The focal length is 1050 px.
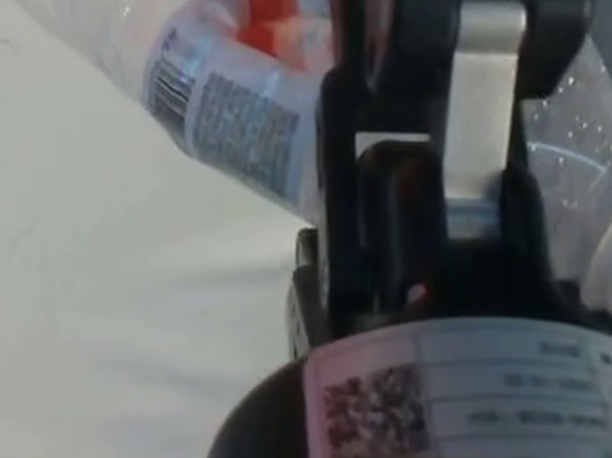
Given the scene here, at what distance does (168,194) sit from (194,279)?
9.1 cm

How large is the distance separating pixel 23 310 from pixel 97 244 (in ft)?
0.200

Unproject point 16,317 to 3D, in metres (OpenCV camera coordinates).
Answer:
(-0.178, 0.054, 0.637)

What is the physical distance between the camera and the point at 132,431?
2.612 feet

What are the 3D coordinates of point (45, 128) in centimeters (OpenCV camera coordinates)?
(-13.9, -5.4, 55.4)

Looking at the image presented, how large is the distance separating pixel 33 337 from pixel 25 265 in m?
0.068

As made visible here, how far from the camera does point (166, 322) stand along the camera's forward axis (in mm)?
732

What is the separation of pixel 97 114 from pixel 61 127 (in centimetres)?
2.2

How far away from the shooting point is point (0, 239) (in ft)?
1.929

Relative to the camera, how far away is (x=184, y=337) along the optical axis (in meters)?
0.757

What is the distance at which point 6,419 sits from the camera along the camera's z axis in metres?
0.697

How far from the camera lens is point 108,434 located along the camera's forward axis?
78.1 centimetres

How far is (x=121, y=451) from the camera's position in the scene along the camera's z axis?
2.644 feet

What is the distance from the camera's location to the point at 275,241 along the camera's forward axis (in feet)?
2.443

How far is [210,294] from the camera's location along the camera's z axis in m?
0.741

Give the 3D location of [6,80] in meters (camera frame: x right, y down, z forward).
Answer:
(-0.151, -0.075, 0.519)
